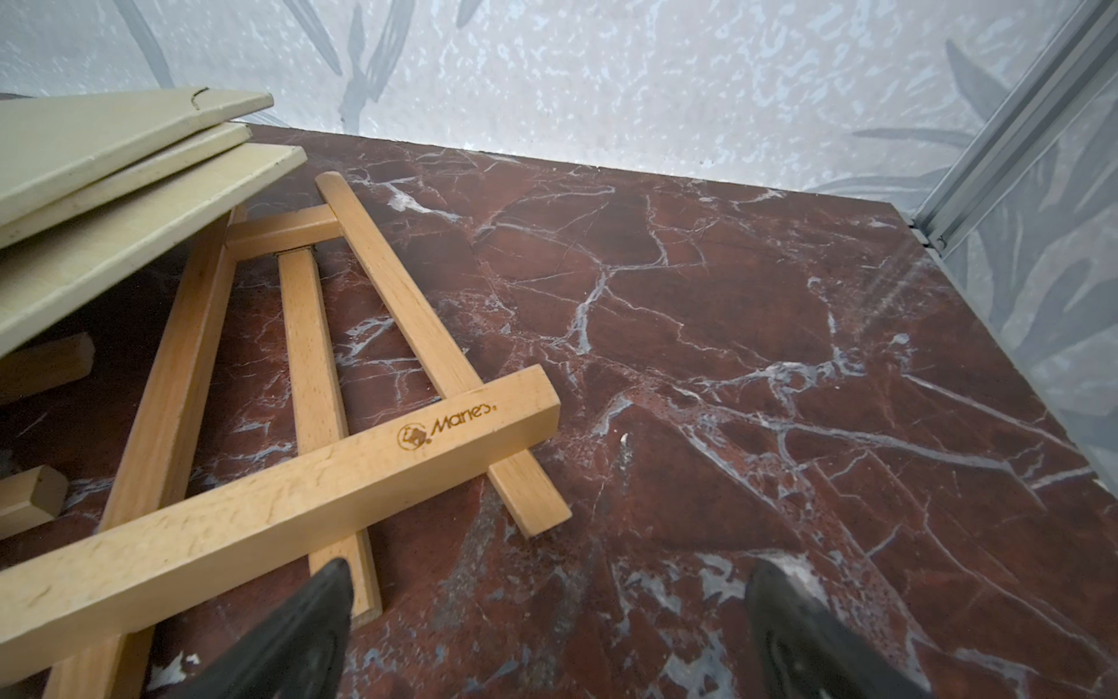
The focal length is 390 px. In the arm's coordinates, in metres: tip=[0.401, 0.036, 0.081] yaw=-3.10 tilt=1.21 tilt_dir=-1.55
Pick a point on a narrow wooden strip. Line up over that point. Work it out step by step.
Narrow wooden strip: at (533, 501)
Going straight down, the gripper lands at: (540, 636)
Offset right in the picture ≈ -0.004 m
Offset up in the picture ≈ 0.041 m
Picture right, in the arm's axes = (cos(yaw), sin(yaw)) = (cos(-3.10), sin(-3.10)) = (-0.999, -0.042)
Picture up, in the arm's axes = (-sin(yaw), cos(yaw)) = (0.042, -0.999)
Move = offset right × picture right + offset up × picture up = -0.004 × (-0.999, -0.042) + 0.041 × (0.042, -0.999) = (0.006, -0.041) m
Target = tip + move = (0.401, 0.036) + (0.006, -0.041) = (0.407, -0.005) m
Length of the move = √(0.006² + (-0.041)²) = 0.041 m
Lined up before moving (within 0.02 m)? 0.041 ≥ 0.02, so no
